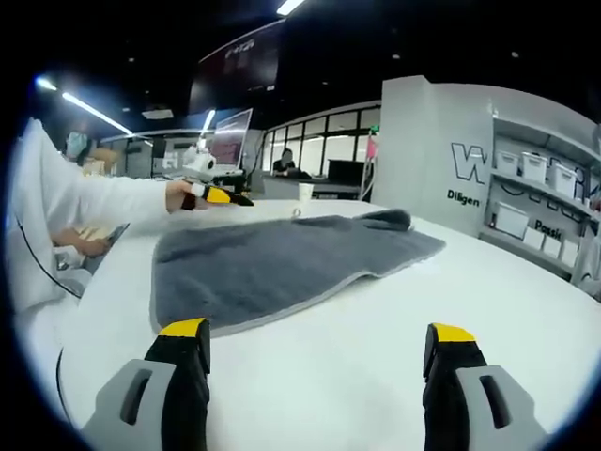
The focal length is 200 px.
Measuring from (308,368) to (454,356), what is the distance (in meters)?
0.119

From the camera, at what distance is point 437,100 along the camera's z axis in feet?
6.088

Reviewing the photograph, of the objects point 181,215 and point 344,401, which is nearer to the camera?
point 344,401

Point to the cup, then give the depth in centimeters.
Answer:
(305, 193), 90.3 centimeters

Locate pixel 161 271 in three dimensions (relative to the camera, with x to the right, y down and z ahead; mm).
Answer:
(-218, 53, 225)

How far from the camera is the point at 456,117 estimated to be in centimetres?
172.6

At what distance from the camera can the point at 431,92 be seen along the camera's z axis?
1.872 meters

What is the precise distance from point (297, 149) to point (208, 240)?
559.5cm

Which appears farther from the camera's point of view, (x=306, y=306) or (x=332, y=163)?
(x=332, y=163)

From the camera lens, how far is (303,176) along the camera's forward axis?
9.839 feet

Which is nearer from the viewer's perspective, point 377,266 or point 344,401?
point 344,401

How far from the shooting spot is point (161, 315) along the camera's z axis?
0.153 metres

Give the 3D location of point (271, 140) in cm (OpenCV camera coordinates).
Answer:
(-138.3, -325.2, 623.5)

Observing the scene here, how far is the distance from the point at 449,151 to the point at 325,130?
3.221m

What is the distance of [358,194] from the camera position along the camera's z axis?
2985mm

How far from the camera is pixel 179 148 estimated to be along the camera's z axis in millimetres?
5737

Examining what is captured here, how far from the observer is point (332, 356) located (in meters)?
0.156

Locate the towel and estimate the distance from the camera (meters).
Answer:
[282,263], 0.304 meters

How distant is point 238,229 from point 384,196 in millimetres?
2657
